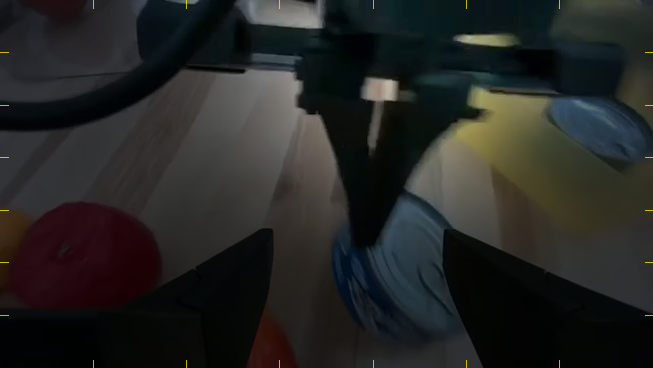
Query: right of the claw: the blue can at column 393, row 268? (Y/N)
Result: Y
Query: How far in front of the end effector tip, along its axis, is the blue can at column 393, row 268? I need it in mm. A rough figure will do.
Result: 49
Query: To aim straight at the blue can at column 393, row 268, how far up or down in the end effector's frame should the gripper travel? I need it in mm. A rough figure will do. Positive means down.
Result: 44
